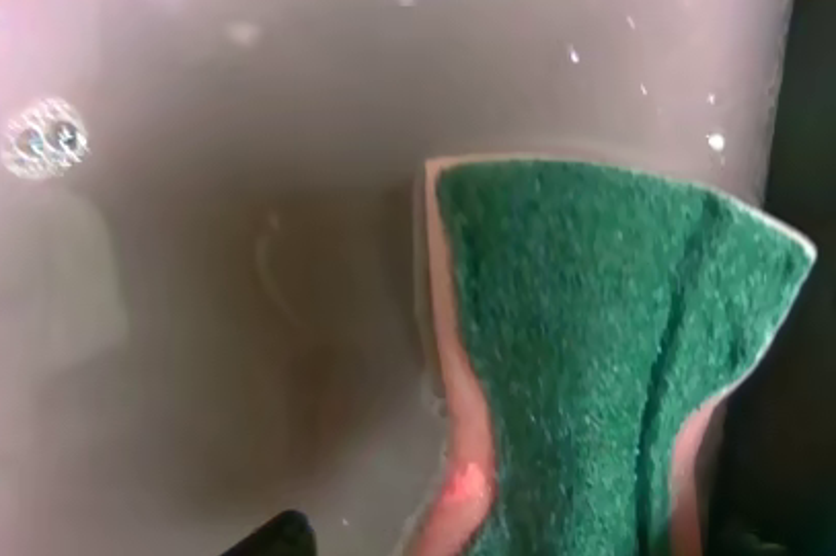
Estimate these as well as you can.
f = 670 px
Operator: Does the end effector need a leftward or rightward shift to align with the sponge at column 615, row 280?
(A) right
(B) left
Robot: A
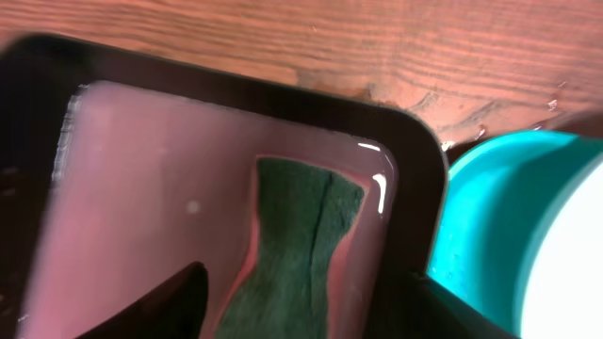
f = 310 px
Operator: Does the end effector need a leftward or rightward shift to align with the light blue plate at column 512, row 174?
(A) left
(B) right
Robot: B
